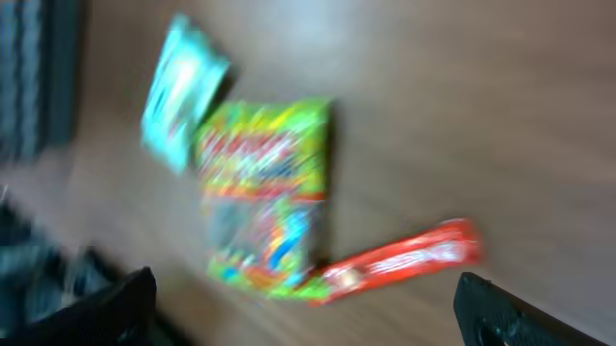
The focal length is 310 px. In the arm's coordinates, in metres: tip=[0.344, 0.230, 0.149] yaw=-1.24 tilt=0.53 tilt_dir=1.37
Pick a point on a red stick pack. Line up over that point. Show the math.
Red stick pack: pixel (404, 259)
Spot straight below the gripper: (402, 187)
Offset right in the picture ~ 0.005 m
Offset up in the picture ~ -0.053 m
Picture right, in the arm's axes = (cos(yaw), sin(yaw)) = (cos(-1.24), sin(-1.24)) = (0.325, -0.946)
Picture up, in the arm's axes = (-sin(yaw), cos(yaw)) = (0.946, 0.325)
Move = offset right * picture right + offset up * picture up = 0.005 * (0.325, -0.946) + (-0.053) * (0.946, 0.325) = (-0.049, -0.022) m
New position = tip + move = (0.344, 0.230) + (-0.049, -0.022) = (0.295, 0.208) m
Length of the move = sqrt((-0.049)**2 + (-0.022)**2) = 0.054 m
Lined up to begin with (within 0.02 m)? 0.054 >= 0.02, so no
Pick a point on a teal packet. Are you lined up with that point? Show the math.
Teal packet: pixel (184, 91)
Spot straight below the gripper: (402, 187)
Offset right in the picture ~ -0.202 m
Offset up in the picture ~ 0.076 m
Picture right, in the arm's axes = (cos(yaw), sin(yaw)) = (cos(-1.24), sin(-1.24)) = (0.325, -0.946)
Picture up, in the arm's axes = (-sin(yaw), cos(yaw)) = (0.946, 0.325)
Move = offset right * picture right + offset up * picture up = -0.202 * (0.325, -0.946) + 0.076 * (0.946, 0.325) = (0.006, 0.216) m
New position = tip + move = (0.344, 0.230) + (0.006, 0.216) = (0.350, 0.446) m
Length of the move = sqrt(0.006**2 + 0.216**2) = 0.216 m
Lined up (within 0.02 m)? 0.216 >= 0.02, so no
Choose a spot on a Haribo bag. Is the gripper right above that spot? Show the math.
Haribo bag: pixel (265, 193)
Spot straight below the gripper: (402, 187)
Offset right in the picture ~ -0.109 m
Offset up in the picture ~ -0.011 m
Picture right, in the arm's axes = (cos(yaw), sin(yaw)) = (cos(-1.24), sin(-1.24)) = (0.325, -0.946)
Picture up, in the arm's axes = (-sin(yaw), cos(yaw)) = (0.946, 0.325)
Move = offset right * picture right + offset up * picture up = -0.109 * (0.325, -0.946) + (-0.011) * (0.946, 0.325) = (-0.046, 0.100) m
New position = tip + move = (0.344, 0.230) + (-0.046, 0.100) = (0.298, 0.330) m
Length of the move = sqrt((-0.046)**2 + 0.100**2) = 0.110 m
Lined up (within 0.02 m)? 0.110 >= 0.02, so no
